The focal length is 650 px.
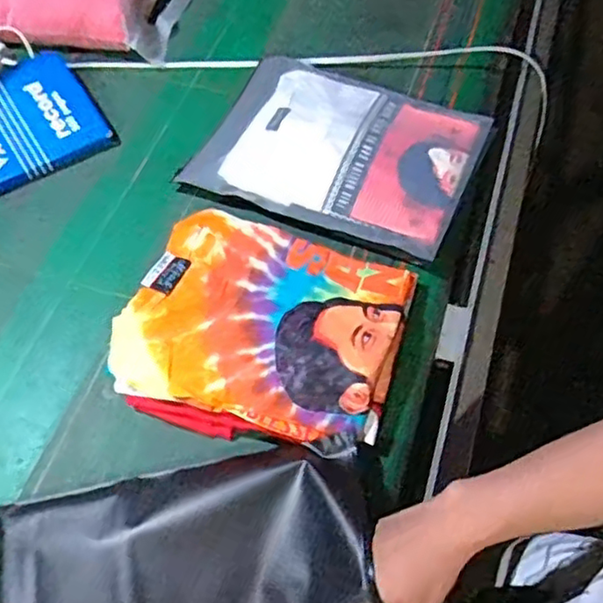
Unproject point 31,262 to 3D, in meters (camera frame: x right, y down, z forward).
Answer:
(-0.309, -0.045, 0.779)

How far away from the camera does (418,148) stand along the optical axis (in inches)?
32.26

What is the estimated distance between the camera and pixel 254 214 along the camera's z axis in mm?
802

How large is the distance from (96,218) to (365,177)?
33.6 centimetres

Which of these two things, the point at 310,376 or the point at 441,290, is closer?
the point at 310,376

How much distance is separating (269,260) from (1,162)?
377mm

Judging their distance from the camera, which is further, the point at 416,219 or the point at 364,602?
the point at 416,219

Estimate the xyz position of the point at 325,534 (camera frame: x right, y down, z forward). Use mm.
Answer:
(21, 201, 554)

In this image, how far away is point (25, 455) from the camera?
657 mm

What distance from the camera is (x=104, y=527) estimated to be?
0.59m

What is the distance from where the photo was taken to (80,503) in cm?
61.1

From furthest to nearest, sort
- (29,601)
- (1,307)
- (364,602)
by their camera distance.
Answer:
(1,307) → (29,601) → (364,602)

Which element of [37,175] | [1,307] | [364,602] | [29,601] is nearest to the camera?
[364,602]

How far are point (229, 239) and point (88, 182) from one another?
9.37 inches

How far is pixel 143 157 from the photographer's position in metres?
0.88

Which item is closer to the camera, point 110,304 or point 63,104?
point 110,304

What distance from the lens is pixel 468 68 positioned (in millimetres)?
944

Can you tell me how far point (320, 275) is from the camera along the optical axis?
71.7 centimetres

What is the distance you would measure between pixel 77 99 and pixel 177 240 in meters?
0.29

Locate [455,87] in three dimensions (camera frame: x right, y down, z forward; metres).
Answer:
(0.236, -0.325, 0.980)

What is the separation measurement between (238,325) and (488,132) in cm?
42.9

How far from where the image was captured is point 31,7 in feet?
3.13

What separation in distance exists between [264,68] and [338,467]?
592mm
